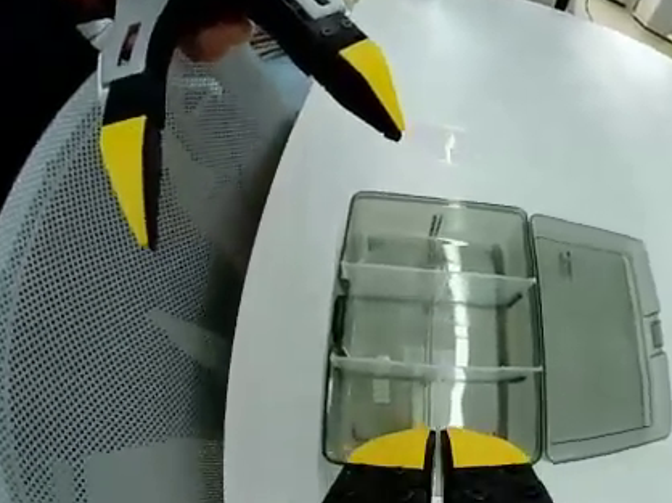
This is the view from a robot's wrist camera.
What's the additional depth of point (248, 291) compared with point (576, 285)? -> about 5.7 centimetres
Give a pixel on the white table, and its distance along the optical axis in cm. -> (592, 95), 32.6 centimetres
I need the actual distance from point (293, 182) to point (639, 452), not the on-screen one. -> about 36.2 centimetres
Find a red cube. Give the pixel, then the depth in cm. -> I can't see the red cube here.
